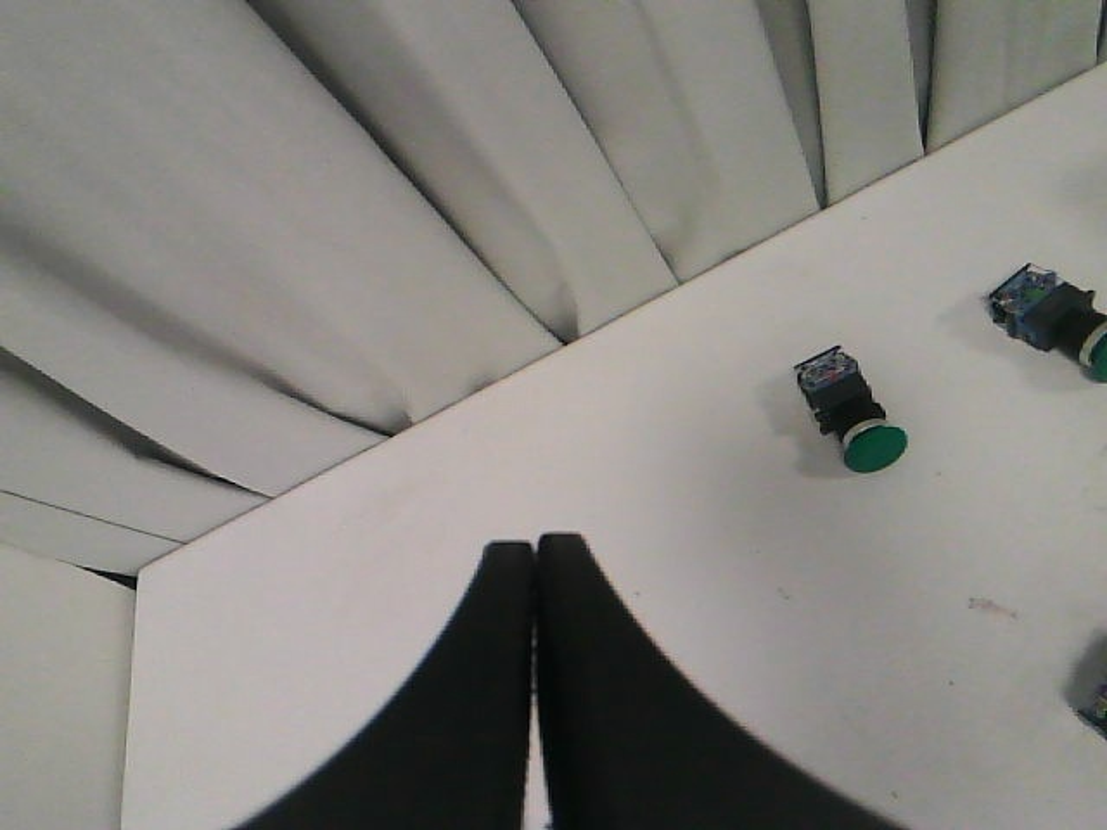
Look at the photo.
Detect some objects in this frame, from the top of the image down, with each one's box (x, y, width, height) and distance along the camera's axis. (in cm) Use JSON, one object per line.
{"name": "gray curtain", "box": [0, 0, 1102, 572], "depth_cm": 49.2}
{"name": "green push button switch", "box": [844, 424, 64, 48], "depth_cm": 50.3}

